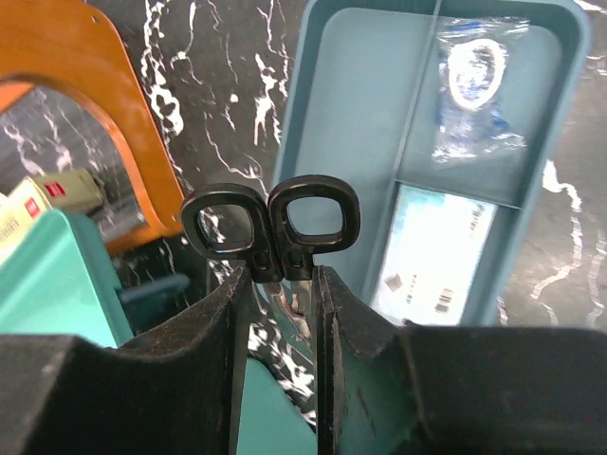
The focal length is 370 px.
Input: what is distance of pixel 226,251 to the camera
(A) 258 millimetres
(B) 489 millimetres
(C) 136 millimetres
Output: (C)
Input: If I'm looking through this camera, how far away is pixel 268,422?
(A) 170 millimetres
(B) 294 millimetres
Output: (B)
Input: Depth to pixel 211,155, please.
(A) 203 millimetres
(B) 298 millimetres
Output: (B)
Input: From the camera's point of view, which is nearer: pixel 485,196 or pixel 229,115?
(A) pixel 485,196
(B) pixel 229,115
Output: (A)
Input: Along the viewing direction, how far away is pixel 225,400?
(A) 45 millimetres
(B) 80 millimetres
(C) 141 millimetres
(D) 249 millimetres
Output: (B)
Input: How far is pixel 292,69 from where the picture was taken?
(A) 450 millimetres
(B) 265 millimetres
Output: (B)
